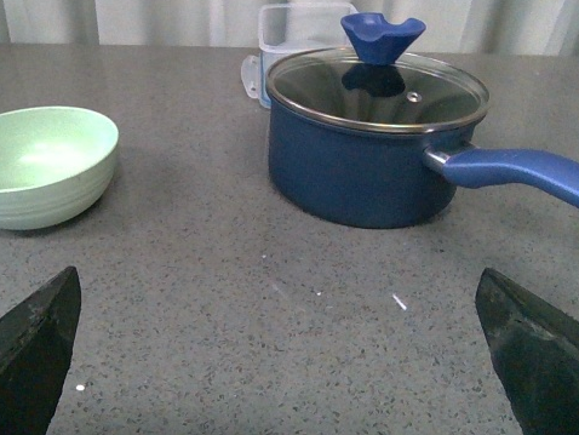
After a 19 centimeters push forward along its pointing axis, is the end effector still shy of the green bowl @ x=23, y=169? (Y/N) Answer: Y.
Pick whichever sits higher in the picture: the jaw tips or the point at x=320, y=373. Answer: The jaw tips.
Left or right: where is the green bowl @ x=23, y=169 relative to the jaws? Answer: Left.
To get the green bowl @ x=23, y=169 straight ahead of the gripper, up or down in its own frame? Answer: Down.
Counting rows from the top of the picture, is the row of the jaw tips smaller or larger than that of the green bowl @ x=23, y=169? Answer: Larger.
